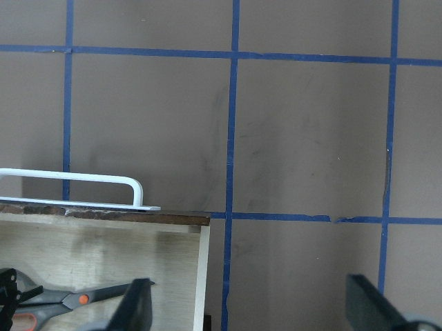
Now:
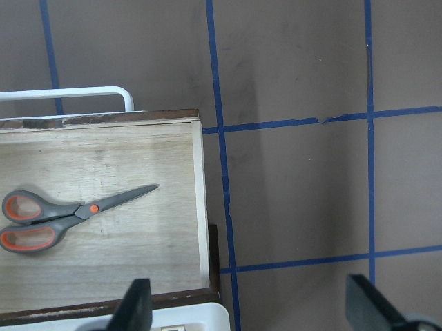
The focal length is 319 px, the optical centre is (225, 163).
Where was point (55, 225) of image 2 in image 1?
[39, 313]
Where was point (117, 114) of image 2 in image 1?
[124, 211]
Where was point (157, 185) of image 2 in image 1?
[155, 281]
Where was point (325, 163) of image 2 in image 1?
[334, 264]
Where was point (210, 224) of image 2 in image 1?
[205, 314]
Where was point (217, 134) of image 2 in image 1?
[224, 220]
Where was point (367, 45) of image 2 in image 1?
[387, 149]
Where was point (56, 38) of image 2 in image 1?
[76, 105]
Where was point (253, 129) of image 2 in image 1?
[262, 220]
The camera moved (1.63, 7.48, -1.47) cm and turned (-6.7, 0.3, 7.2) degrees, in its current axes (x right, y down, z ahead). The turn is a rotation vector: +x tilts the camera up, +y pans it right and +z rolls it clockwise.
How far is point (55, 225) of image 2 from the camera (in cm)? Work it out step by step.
Match in image 1: (39, 313)
Lens distortion: small
Without the rotation = (39, 313) rotated by (6.7, -0.3, -7.2) degrees = (63, 291)
Disparity in y = 291 − 225 = 66 px
Pixels from centre = 291 − 163 = 128 px
Depth = (focal length × move down − pixels from centre × move ahead) / disparity = (319 × 7.48 − 128 × (-1.47)) / 66 = (2386.12 − (-188.16)) / 66 = 2574.28 / 66 = 39.0 cm
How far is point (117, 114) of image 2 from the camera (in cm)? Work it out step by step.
Match in image 1: (124, 211)
Lens distortion: small
Without the rotation = (124, 211) rotated by (6.7, -0.3, -7.2) degrees = (128, 186)
Disparity in y = 186 − 114 = 72 px
Pixels from centre = 186 − 163 = 23 px
Depth = (focal length × move down − pixels from centre × move ahead) / disparity = (319 × 7.48 − 23 × (-1.47)) / 72 = (2386.12 − (-33.81)) / 72 = 2419.93 / 72 = 33.6 cm
